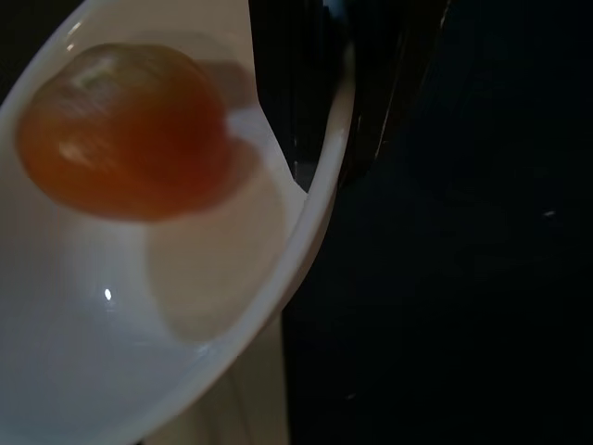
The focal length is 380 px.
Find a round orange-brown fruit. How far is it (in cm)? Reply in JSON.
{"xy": [125, 129], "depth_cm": 11.8}
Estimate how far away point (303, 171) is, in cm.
8.1
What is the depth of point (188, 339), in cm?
12.9
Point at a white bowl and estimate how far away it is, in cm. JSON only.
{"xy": [139, 334], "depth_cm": 13.9}
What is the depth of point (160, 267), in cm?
15.0
